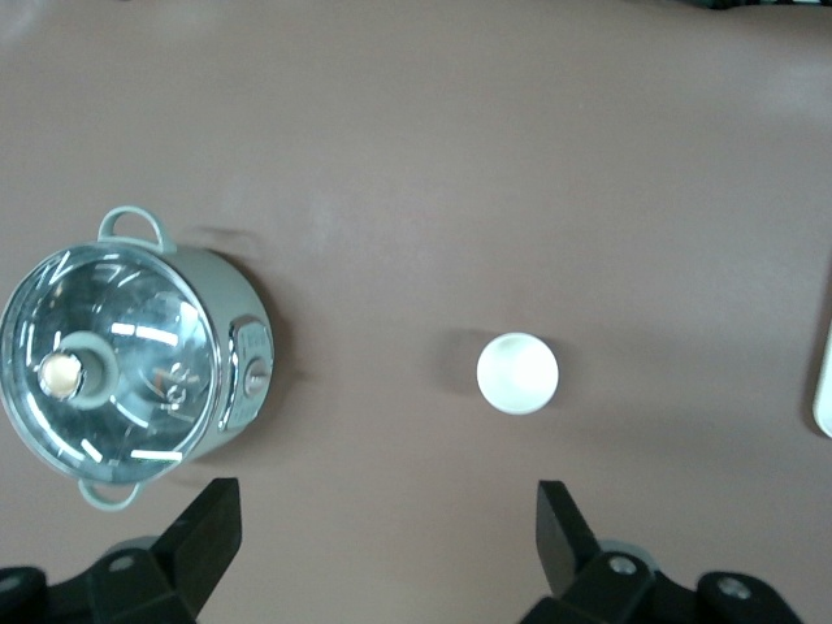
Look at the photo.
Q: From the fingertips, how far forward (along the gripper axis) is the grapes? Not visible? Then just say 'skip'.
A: skip
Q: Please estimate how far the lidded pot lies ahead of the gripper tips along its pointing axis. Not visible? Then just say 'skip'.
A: 0.296 meters
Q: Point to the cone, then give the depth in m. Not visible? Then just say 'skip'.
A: skip
